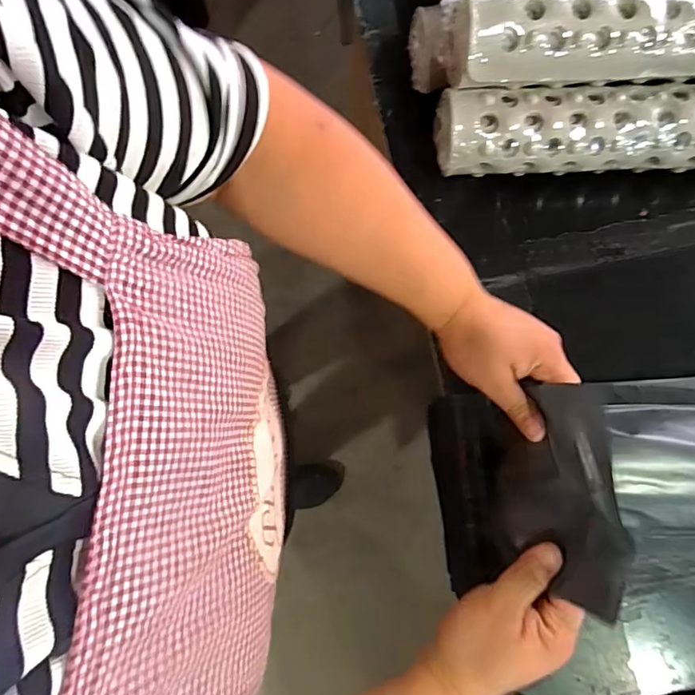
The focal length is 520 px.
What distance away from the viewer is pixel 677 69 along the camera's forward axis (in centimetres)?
45.6

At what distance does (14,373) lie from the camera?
0.610 ft

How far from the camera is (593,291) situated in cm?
52.9

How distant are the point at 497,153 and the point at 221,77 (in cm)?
30.2

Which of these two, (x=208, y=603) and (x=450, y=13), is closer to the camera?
(x=208, y=603)

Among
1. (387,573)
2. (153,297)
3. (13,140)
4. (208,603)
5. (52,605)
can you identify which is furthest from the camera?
(387,573)

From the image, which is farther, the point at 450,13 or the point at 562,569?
the point at 450,13

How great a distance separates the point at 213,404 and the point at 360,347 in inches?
44.26

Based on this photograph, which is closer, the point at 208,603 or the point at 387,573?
the point at 208,603

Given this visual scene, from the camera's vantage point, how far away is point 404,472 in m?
1.347

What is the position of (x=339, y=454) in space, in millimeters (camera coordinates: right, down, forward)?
(-15, 270, 1403)

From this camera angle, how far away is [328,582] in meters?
1.283

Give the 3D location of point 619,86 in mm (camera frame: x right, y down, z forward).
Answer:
(275, -263, 479)

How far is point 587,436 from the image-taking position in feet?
1.126

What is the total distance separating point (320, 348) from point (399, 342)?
218mm

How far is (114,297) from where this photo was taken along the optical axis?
0.216 m

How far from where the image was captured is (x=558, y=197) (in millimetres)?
589

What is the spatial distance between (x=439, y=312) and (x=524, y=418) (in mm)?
99

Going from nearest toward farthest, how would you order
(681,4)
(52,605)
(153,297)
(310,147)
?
(52,605) → (153,297) → (310,147) → (681,4)

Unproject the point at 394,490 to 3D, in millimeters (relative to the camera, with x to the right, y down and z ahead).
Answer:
(123, 349, 1339)

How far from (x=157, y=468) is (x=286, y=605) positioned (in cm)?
115.6

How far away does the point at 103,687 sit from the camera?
0.214 meters

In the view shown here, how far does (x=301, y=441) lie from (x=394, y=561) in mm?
354
